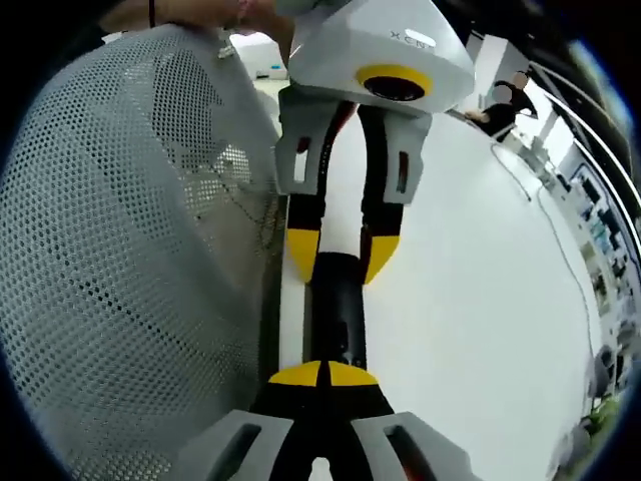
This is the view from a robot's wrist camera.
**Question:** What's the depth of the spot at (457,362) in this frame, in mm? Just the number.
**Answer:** 142

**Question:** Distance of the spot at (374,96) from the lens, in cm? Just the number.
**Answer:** 7.8

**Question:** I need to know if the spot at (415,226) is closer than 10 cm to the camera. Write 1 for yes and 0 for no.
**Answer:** 0

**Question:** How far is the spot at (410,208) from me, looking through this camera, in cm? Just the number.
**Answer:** 22.8

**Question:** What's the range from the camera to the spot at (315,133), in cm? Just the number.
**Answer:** 10.2

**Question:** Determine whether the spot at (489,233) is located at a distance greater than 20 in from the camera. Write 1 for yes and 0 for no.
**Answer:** 0

